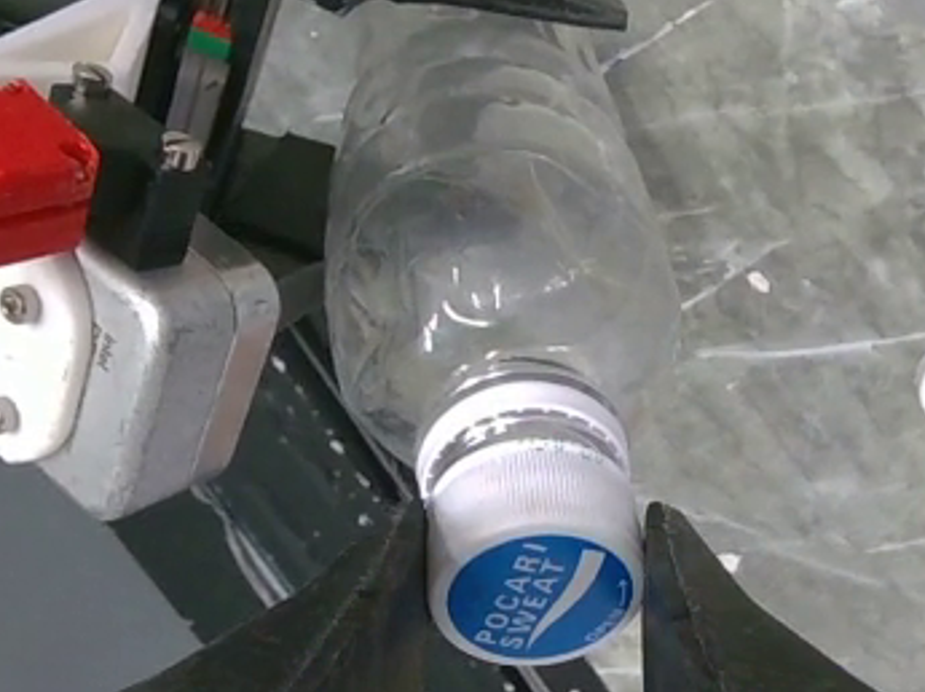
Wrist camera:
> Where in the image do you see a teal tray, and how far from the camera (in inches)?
I don't see a teal tray.
